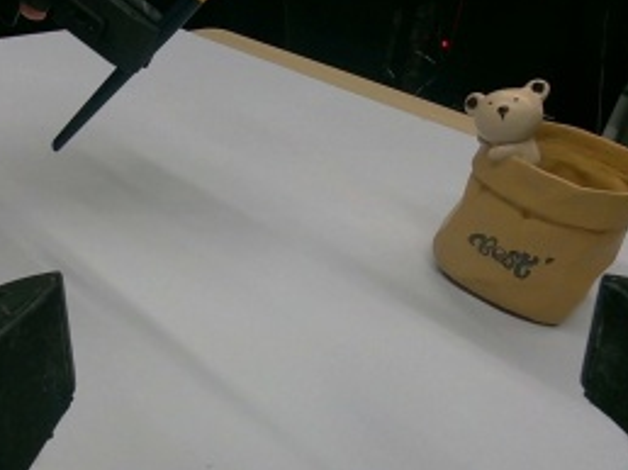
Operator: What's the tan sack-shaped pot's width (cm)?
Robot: 7.1
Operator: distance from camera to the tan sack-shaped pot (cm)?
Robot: 23.7
